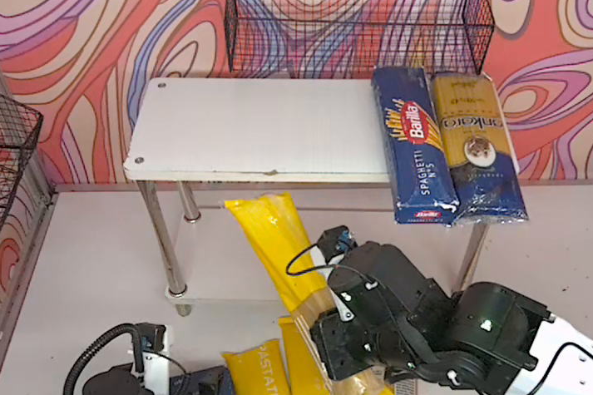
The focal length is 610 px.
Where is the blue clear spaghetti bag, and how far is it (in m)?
(491, 190), 0.707 m
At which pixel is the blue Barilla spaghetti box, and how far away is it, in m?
(423, 194), 0.689 m
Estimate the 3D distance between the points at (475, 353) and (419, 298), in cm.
7.0
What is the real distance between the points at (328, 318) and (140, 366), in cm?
23.2
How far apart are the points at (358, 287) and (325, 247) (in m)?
0.13
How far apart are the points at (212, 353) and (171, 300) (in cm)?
10.9
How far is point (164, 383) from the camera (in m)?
0.71
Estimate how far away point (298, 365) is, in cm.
96.3
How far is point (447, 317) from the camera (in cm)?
52.5
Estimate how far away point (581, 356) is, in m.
0.46
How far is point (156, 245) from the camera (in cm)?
89.0
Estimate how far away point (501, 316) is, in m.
0.48
